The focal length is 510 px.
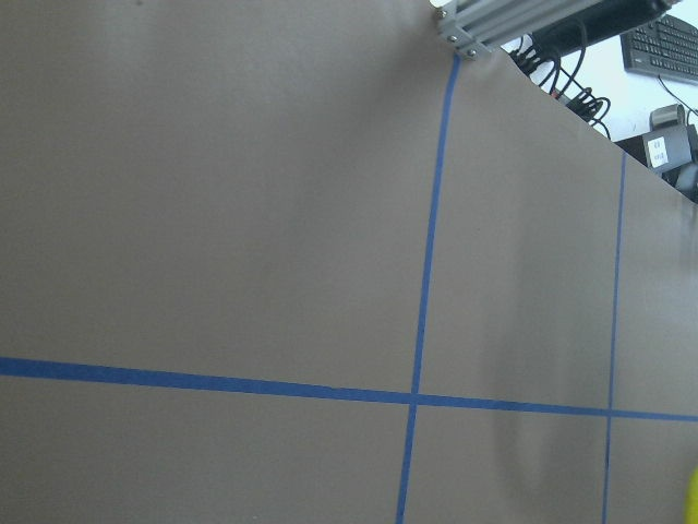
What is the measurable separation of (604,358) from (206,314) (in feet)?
1.923

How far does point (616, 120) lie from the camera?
3.278 ft

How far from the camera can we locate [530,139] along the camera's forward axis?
626mm

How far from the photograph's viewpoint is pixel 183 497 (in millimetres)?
344

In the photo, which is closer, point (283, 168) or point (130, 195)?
point (130, 195)

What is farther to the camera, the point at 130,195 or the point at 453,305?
the point at 453,305

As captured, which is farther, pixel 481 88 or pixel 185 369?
pixel 481 88

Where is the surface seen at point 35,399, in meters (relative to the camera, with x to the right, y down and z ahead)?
(-0.183, 0.079, 0.295)

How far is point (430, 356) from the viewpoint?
19.57 inches

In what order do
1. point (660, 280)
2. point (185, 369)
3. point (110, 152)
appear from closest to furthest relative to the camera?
point (110, 152) → point (185, 369) → point (660, 280)

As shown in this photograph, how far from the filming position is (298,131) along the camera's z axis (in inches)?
16.40

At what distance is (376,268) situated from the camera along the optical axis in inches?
18.16

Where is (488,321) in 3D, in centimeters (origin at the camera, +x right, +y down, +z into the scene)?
(15.3, 6.3, 55.6)

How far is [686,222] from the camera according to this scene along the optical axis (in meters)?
0.926

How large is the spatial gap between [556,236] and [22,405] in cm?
59.3

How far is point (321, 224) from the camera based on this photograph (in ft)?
1.396

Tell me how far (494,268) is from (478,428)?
0.175 meters

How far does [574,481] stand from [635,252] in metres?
0.365

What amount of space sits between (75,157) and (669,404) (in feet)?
3.037

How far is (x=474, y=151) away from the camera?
55.7 centimetres

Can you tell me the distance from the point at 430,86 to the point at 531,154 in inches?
7.30

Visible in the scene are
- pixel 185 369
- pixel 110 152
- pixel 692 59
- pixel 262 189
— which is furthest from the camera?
pixel 692 59

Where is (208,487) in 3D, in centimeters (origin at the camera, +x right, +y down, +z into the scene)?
(-9.8, 15.7, 35.5)
